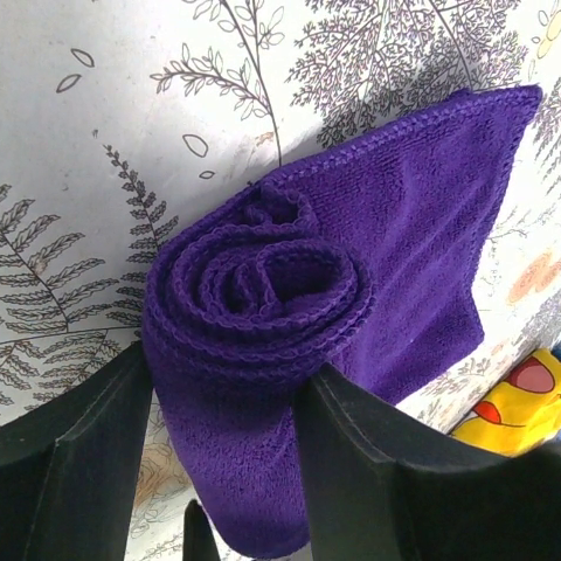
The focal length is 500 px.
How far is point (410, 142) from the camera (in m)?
0.149
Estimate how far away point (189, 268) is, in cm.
12.1
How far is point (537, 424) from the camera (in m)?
0.452
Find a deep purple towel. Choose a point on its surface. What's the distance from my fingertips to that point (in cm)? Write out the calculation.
Where the fingertips would meet: at (219, 351), depth ≈ 14.9 cm
Deep purple towel: at (351, 251), depth ≈ 12.9 cm
Ahead = object depth − fingertip depth = 12.9 − 14.9 = -2.0 cm
Right of the fingertips ≈ 3.4 cm
Down from the fingertips ≈ -2.8 cm
Total distance = √(ahead² + right² + down²) = √((-2.0)² + 3.4² + (-2.8)²) = 4.8 cm
